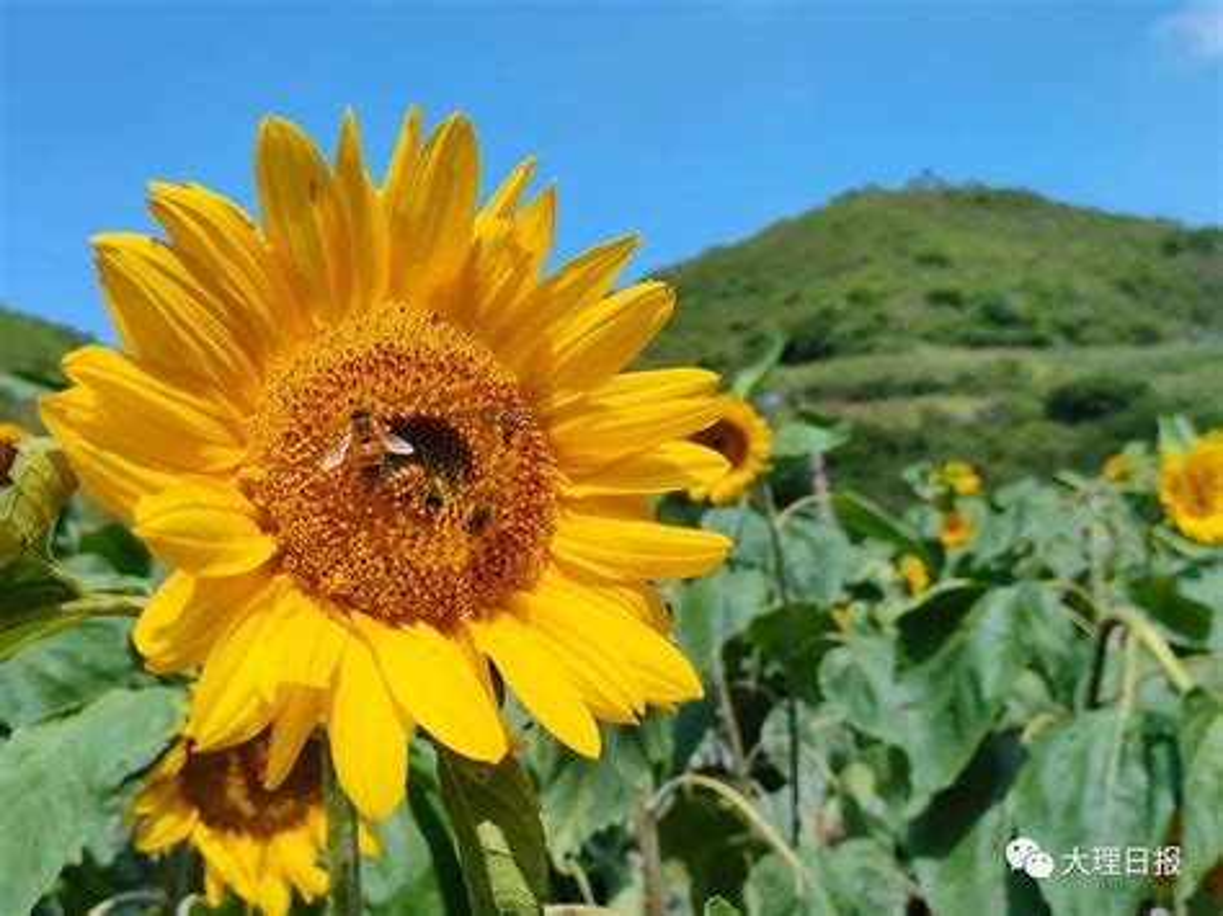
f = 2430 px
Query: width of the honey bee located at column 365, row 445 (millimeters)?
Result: 17 mm
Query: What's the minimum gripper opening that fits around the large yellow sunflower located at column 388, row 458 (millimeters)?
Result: 140 mm
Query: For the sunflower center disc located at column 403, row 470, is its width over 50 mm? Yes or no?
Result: Yes
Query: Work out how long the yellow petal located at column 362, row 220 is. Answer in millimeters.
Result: 39 mm
